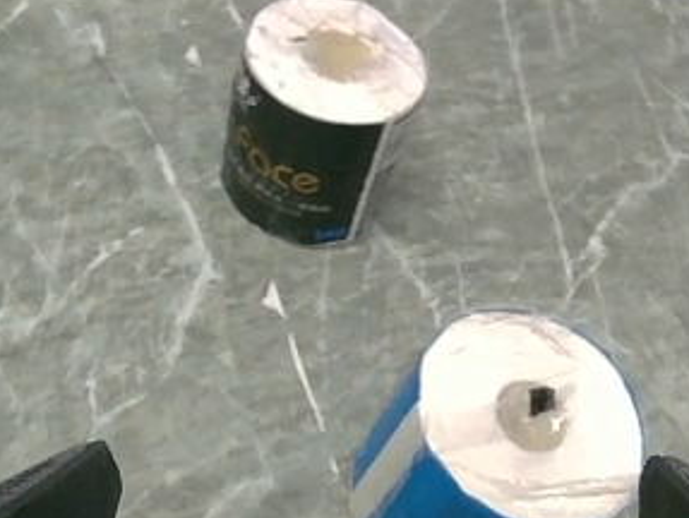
Give me the range from the camera to the black roll @ (322, 116).
Answer: 48.6 cm
Is the point at (145, 507) set back farther from the camera than the point at (277, 293)? (Y/N)
Answer: N
What's the camera's distance to the blue roll @ (498, 464)?
Answer: 37.8 cm
Estimate depth: the point at (582, 377).
Answer: 42.0 cm
How far is the point at (529, 440) from where the picture was taken?
Answer: 39.1 cm
What's the range from the camera to the point at (373, 435)?
Answer: 45.0 cm
Between the black roll @ (322, 116) and the blue roll @ (498, 464), how far is it?
Answer: 20.3 cm
I want to know how far the point at (577, 442) is from the camera.
Answer: 39.7 cm
